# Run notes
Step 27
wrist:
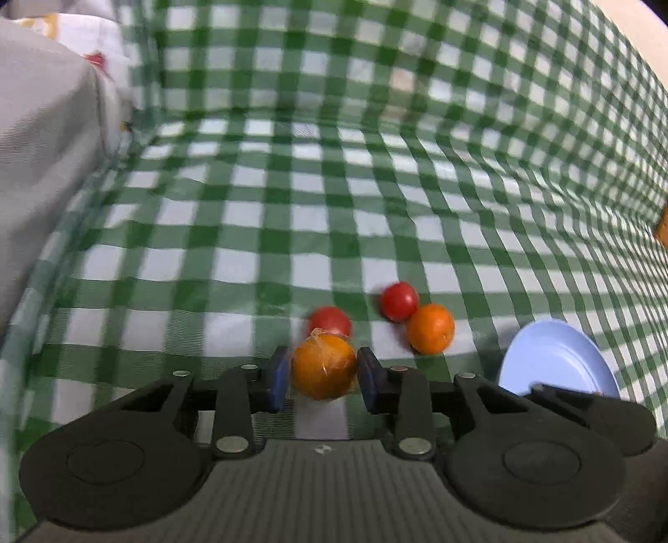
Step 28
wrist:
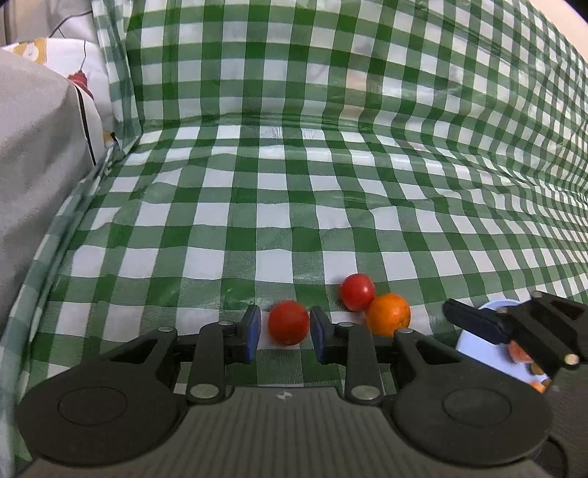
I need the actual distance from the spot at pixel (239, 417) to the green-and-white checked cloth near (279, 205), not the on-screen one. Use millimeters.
244 mm
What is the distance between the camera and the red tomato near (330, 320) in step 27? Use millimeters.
206 mm
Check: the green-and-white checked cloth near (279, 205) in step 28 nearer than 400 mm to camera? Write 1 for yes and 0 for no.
1
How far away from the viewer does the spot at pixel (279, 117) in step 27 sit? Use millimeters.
381 mm
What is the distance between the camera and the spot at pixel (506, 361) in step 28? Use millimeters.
186 mm
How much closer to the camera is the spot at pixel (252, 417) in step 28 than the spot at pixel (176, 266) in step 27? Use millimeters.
173 mm
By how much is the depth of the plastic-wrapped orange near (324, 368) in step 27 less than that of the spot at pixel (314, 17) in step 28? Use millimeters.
136 mm
